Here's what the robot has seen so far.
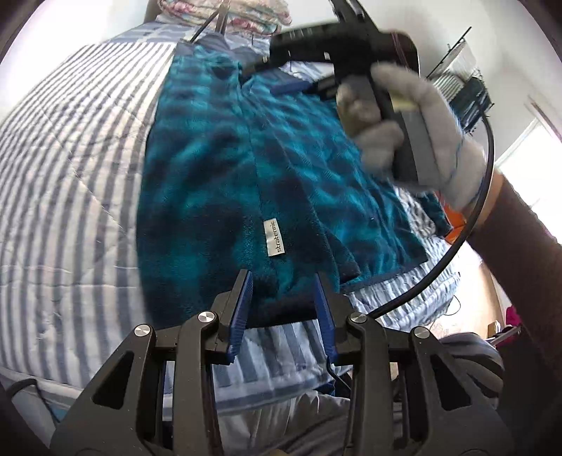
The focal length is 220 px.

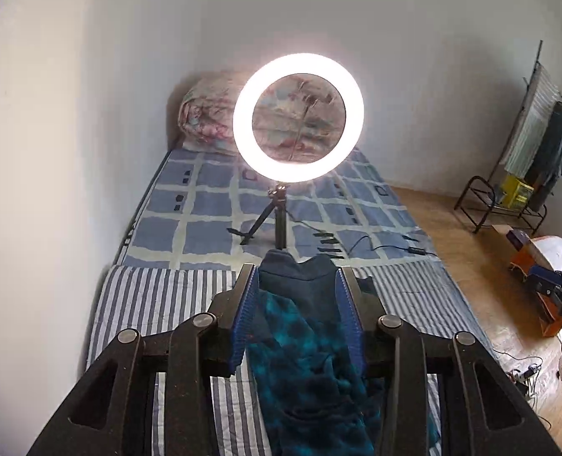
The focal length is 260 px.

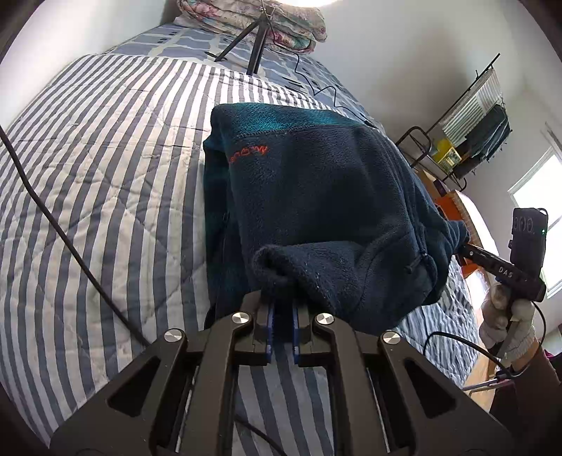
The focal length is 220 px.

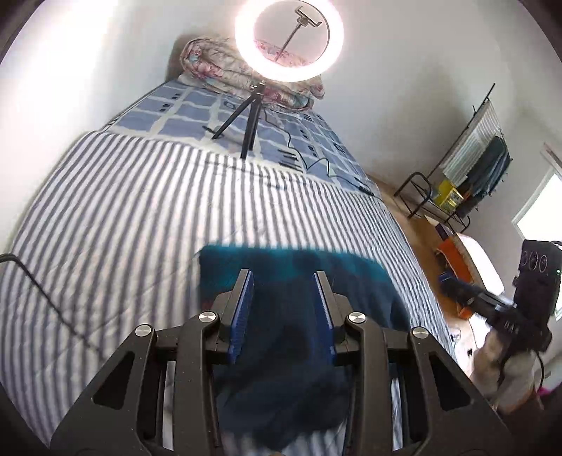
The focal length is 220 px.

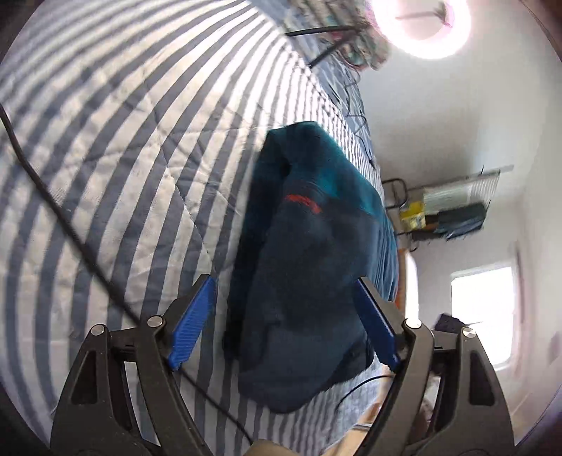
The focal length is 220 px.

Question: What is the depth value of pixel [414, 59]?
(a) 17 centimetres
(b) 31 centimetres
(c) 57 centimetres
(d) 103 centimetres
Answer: d

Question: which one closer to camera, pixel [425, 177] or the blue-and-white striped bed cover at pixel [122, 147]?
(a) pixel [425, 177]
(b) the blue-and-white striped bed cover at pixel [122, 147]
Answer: b

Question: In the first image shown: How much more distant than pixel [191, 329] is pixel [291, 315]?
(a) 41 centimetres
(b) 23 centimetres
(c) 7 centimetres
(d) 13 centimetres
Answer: c

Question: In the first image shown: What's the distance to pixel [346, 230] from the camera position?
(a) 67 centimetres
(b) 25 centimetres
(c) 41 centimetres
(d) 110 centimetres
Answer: b

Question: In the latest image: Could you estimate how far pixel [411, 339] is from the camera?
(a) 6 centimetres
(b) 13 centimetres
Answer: a

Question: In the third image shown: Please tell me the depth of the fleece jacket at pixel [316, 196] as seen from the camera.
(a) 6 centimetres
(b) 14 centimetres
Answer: b

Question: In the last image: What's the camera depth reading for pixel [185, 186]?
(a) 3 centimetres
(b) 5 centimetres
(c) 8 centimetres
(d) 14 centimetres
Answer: d

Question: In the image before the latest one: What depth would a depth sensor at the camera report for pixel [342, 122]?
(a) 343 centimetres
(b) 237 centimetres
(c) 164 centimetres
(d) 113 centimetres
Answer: c

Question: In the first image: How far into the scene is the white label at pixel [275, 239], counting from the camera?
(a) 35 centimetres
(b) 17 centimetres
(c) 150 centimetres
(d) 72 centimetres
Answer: b

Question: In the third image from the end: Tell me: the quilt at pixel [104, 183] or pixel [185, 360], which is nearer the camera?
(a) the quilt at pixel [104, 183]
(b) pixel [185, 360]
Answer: b

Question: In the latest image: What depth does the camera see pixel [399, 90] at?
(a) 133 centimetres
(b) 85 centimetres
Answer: a

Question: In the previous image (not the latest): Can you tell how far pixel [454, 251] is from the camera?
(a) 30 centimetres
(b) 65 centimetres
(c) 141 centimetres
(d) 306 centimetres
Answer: c

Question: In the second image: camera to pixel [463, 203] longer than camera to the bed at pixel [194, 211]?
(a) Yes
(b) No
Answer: a

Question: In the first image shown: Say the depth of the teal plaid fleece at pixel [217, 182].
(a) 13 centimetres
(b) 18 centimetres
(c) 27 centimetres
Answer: b

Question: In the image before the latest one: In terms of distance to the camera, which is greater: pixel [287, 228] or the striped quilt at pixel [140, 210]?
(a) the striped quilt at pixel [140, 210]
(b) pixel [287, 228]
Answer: b

